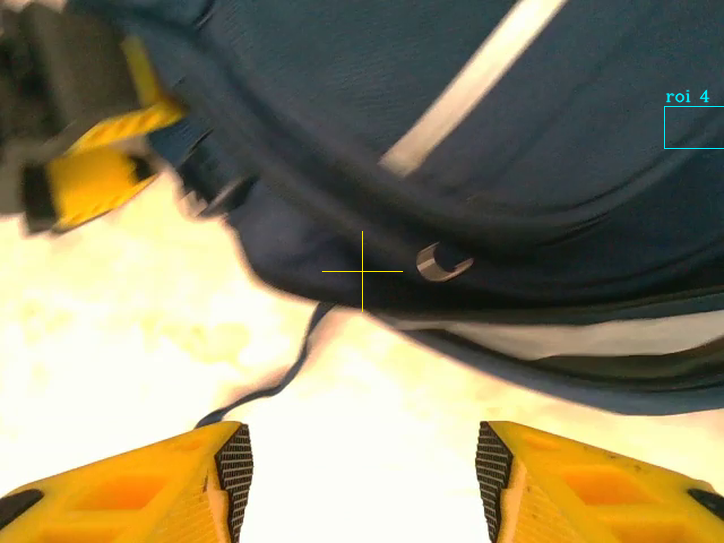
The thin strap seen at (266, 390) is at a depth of 0.244 m.
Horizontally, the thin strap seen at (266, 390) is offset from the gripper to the left.
